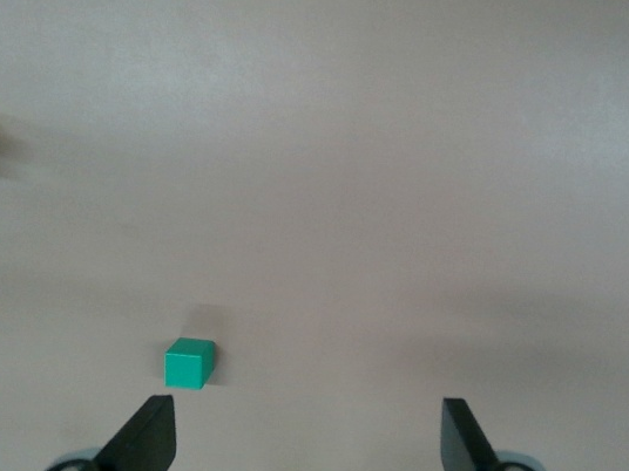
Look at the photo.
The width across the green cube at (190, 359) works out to 65 millimeters.
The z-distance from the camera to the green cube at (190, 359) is 586 millimeters.
